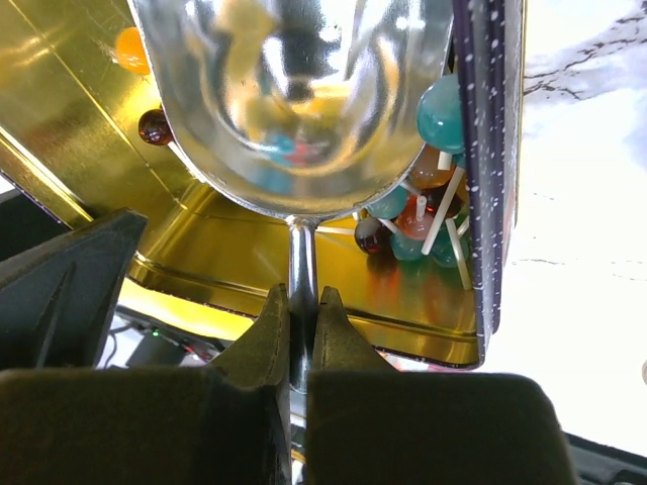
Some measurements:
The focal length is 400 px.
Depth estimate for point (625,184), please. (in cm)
About 11.1 cm from the camera.

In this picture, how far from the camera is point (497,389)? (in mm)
The camera is 33 mm from point (497,389).

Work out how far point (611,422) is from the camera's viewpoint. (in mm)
Roughly 238 mm from the viewpoint.

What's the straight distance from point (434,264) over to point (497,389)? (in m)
Somewhere around 0.116 m.

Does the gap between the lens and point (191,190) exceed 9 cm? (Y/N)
Y

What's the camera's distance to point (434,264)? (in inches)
Around 5.7 in.

